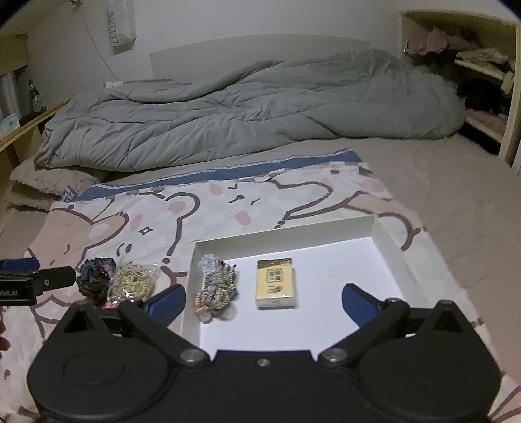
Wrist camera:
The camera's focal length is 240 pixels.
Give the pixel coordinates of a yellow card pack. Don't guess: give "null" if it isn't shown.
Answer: [277, 283]
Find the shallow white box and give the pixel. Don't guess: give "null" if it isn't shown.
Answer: [283, 235]
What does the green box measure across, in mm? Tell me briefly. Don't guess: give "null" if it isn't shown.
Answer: null
